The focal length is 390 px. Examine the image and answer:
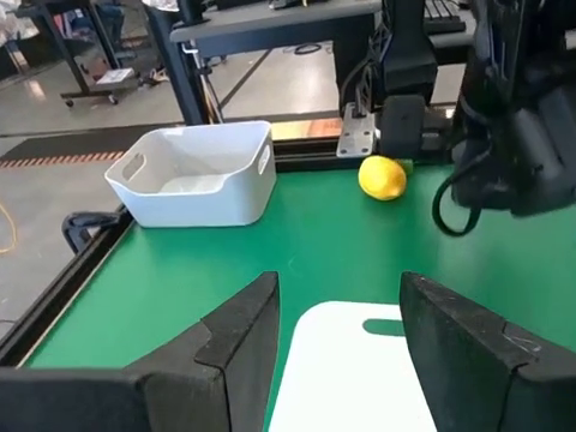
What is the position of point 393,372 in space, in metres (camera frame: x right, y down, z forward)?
(0.080, 0.120, 0.292)

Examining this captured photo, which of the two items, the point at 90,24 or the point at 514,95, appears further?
the point at 90,24

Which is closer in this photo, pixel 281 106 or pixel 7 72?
pixel 281 106

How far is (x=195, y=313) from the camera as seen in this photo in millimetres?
387

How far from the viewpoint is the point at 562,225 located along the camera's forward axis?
0.392 metres

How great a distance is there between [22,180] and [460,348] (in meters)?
3.401

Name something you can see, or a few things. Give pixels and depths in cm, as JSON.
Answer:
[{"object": "tray", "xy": [355, 360], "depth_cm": 30.5}]

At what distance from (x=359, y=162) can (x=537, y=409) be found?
0.502 metres

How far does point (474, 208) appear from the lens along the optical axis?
30.4 cm

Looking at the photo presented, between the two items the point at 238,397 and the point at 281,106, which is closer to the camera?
the point at 238,397

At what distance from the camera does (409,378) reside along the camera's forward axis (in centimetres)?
28.6

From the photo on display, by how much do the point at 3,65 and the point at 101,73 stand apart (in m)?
1.736

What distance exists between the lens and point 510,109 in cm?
22.4

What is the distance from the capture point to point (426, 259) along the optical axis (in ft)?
1.274

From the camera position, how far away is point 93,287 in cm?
44.4

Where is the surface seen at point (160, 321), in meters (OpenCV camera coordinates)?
(-0.125, 0.103, 0.386)

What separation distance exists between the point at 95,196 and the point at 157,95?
5.694ft

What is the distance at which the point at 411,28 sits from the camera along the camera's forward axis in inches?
16.40
